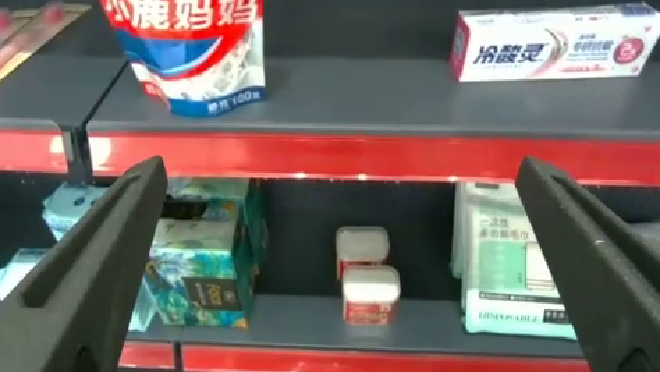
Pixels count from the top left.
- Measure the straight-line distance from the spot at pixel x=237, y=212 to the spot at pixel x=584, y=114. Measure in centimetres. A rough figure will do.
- about 43 cm
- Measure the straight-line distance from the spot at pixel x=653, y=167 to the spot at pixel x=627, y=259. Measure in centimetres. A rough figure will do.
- about 39 cm
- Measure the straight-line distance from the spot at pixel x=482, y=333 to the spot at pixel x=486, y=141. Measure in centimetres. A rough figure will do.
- about 42 cm
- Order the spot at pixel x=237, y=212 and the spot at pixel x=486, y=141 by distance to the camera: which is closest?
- the spot at pixel x=486, y=141
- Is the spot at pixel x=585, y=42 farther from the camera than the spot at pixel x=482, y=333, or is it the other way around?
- the spot at pixel x=482, y=333
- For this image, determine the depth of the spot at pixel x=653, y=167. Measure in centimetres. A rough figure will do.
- about 41 cm
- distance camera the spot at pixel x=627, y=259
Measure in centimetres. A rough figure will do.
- about 9 cm
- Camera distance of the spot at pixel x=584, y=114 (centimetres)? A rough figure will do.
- about 42 cm
